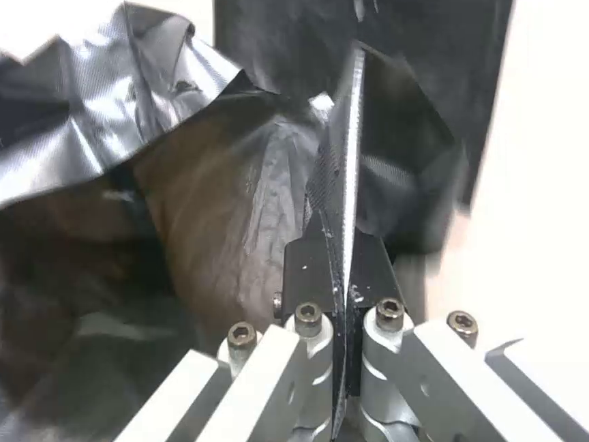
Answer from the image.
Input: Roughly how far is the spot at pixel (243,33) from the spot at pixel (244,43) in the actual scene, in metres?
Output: 0.009 m
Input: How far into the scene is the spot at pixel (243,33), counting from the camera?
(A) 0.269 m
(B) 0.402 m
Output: B
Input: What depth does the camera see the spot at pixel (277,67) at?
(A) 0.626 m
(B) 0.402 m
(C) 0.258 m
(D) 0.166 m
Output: B
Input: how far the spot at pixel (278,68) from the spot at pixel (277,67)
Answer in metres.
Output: 0.002 m
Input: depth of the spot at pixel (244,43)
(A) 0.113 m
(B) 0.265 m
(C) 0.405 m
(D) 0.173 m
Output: C
